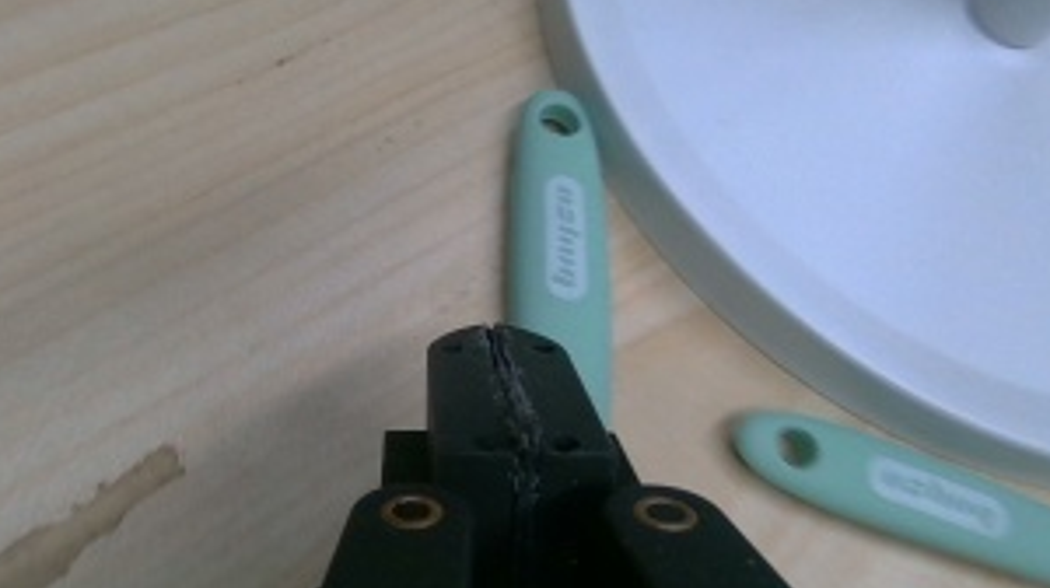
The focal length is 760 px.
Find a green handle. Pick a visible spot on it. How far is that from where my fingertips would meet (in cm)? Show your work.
Where the fingertips would meet: at (488, 393), depth ~ 11.4 cm
Green handle: at (841, 470), depth ~ 12.4 cm
Forward = object depth - fingertip depth = 12.4 - 11.4 = 1.0 cm
Right of the fingertips ~ 5.9 cm
Down from the fingertips ~ 1.3 cm
Distance = sqrt(forward**2 + right**2 + down**2) = sqrt(1.0**2 + 5.9**2 + 1.3**2) = 6.1 cm
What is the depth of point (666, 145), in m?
0.140
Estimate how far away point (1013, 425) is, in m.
0.128
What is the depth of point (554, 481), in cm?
7.6
